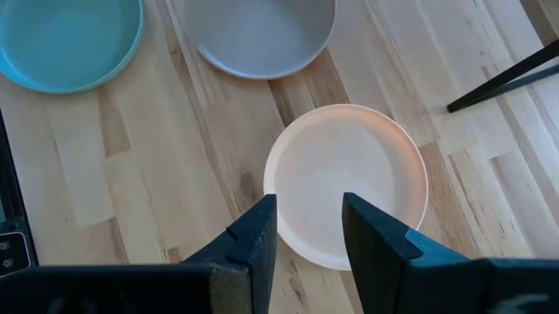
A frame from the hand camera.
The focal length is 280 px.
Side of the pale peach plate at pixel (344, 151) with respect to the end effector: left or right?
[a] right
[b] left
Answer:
a
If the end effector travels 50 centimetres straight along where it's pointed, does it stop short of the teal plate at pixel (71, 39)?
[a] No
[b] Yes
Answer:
a
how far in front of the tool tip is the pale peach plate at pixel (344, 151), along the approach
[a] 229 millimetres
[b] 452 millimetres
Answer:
a
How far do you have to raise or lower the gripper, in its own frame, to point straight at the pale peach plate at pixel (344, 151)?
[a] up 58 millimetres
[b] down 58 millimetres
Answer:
b
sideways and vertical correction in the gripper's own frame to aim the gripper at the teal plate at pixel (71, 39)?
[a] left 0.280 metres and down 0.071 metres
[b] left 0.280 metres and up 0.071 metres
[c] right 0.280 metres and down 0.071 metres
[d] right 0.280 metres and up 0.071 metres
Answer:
b
